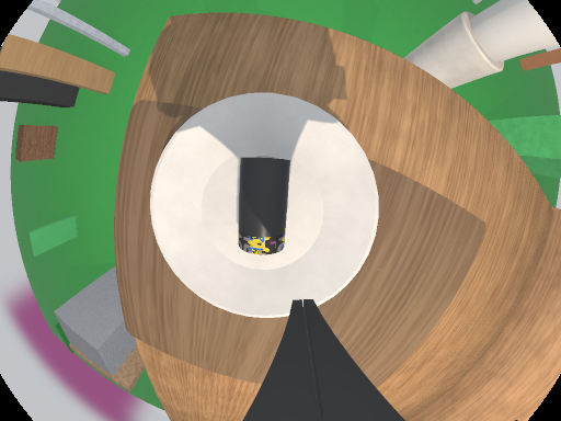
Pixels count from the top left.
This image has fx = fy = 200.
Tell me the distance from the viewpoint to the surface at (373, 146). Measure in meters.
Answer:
Around 0.146 m
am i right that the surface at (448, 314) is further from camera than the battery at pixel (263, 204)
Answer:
Yep
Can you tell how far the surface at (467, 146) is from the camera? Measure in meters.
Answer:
Around 0.140 m
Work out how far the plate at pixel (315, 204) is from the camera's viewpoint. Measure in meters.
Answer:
Around 0.153 m
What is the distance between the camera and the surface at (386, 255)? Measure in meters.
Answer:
Around 0.166 m
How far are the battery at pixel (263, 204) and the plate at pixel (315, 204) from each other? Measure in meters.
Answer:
Around 0.049 m
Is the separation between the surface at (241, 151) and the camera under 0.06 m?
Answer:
Nope
